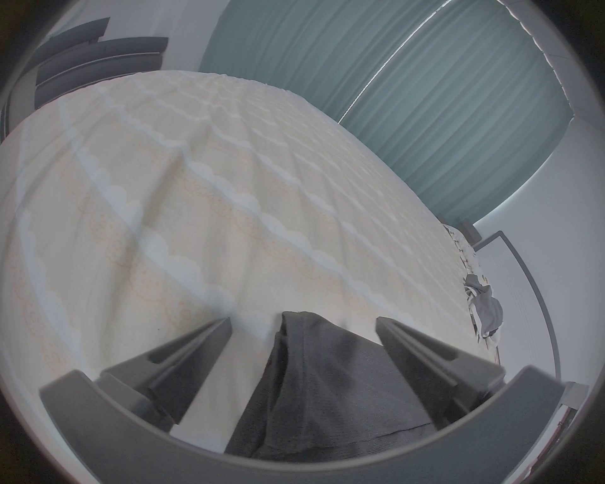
Input: Which is nearer to the camera, would you say: the spot at pixel (372, 324) or the spot at pixel (178, 208)?
Output: The spot at pixel (178, 208).
Input: The spot at pixel (252, 208) and the spot at pixel (240, 379): which is further from the camera?
Output: The spot at pixel (252, 208).
Input: the depth at the spot at pixel (435, 287)?
Output: Approx. 0.285 meters.
Input: What depth does the camera see the spot at pixel (418, 136) at?
Output: Approx. 1.009 meters.
Input: the depth at the spot at pixel (208, 246)?
Output: Approx. 0.102 meters.
